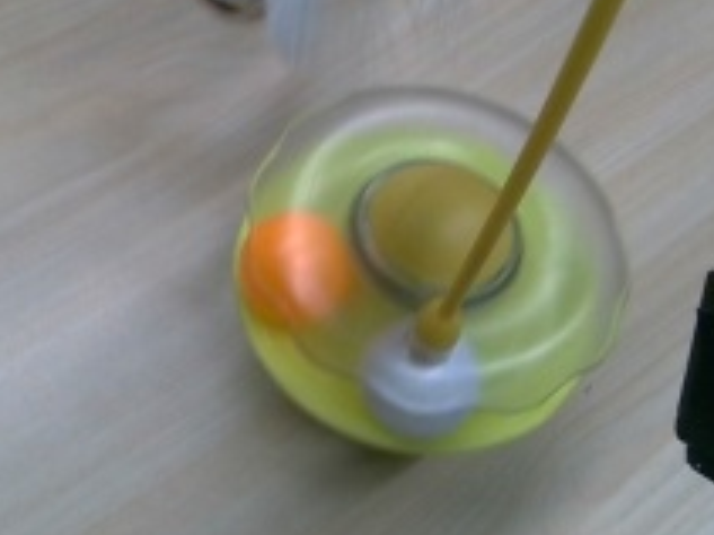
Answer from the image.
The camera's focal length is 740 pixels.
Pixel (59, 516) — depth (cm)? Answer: About 17.5 cm.
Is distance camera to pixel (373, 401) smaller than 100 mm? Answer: No.
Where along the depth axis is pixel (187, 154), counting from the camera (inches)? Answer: About 9.2 in.
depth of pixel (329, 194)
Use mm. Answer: About 165 mm.
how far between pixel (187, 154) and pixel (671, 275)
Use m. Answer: About 0.156 m.
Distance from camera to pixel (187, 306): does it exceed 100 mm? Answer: Yes.
